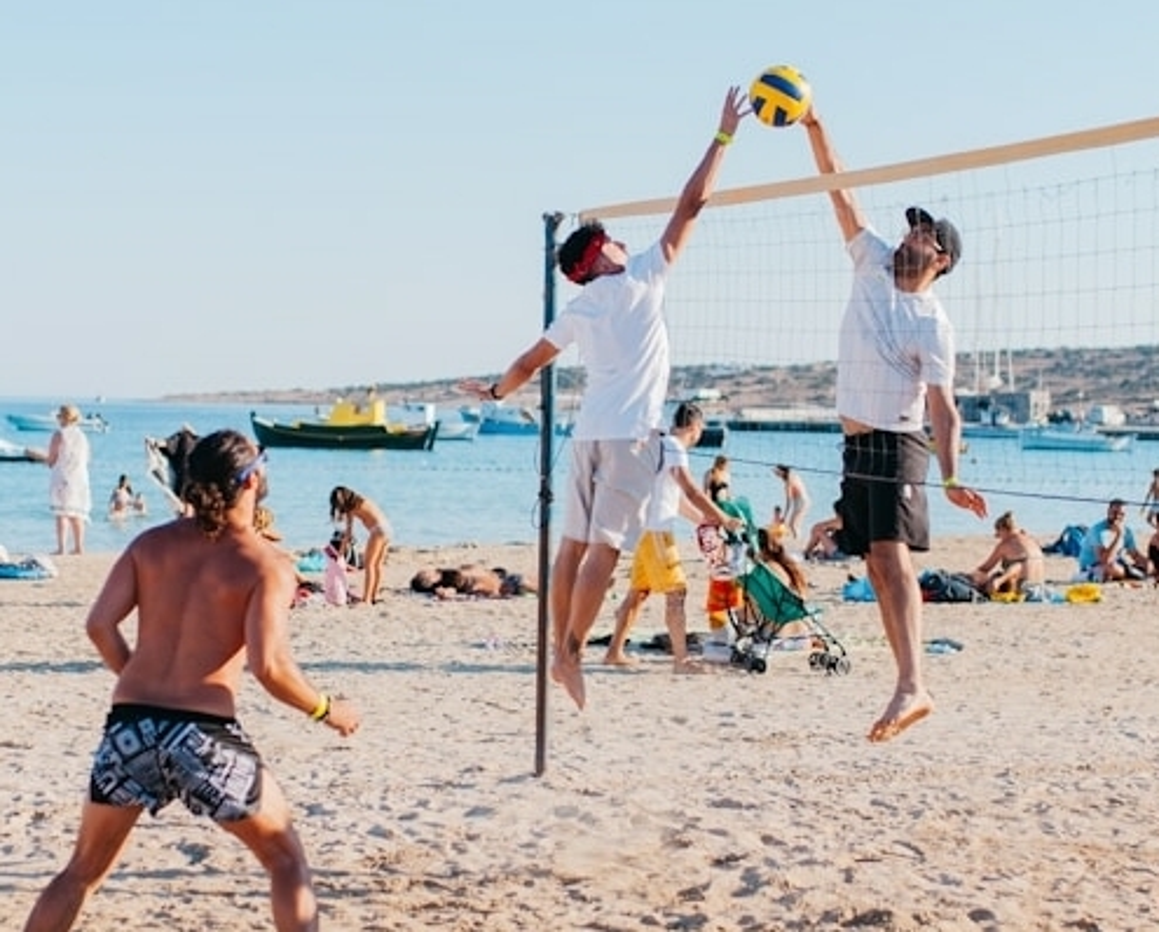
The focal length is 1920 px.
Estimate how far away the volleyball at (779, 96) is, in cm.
665.6
